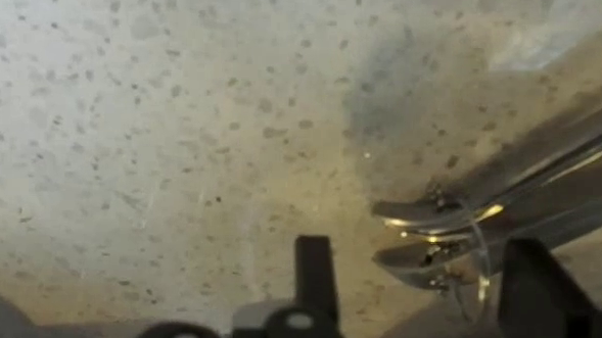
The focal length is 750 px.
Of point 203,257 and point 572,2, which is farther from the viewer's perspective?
point 203,257

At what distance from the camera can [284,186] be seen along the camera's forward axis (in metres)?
0.203

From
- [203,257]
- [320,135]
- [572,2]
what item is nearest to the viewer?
[572,2]

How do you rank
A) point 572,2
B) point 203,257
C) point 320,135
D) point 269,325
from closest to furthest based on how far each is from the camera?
point 269,325, point 572,2, point 320,135, point 203,257

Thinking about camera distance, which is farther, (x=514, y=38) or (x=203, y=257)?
(x=203, y=257)

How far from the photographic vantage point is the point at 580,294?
13.9 centimetres

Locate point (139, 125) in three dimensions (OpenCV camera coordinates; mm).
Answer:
(-41, -11, 191)

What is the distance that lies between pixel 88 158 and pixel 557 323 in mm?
124

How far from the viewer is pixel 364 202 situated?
206mm

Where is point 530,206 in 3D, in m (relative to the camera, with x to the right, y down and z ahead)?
(0.061, 0.010, 0.200)

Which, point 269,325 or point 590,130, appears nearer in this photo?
point 269,325

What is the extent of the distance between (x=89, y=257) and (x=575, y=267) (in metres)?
0.143

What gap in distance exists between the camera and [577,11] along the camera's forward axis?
17.1cm

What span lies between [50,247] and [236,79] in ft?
0.269

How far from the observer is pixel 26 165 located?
0.656 ft

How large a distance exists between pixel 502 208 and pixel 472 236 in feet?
0.036

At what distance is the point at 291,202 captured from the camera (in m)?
0.206

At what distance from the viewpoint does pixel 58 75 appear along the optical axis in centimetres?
18.3

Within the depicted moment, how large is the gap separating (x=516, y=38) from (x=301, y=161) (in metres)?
0.061

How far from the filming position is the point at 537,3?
17.0cm

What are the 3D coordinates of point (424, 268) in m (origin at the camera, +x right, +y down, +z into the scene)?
(0.035, 0.028, 0.214)

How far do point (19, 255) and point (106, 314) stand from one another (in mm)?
33

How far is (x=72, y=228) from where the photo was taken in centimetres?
21.4
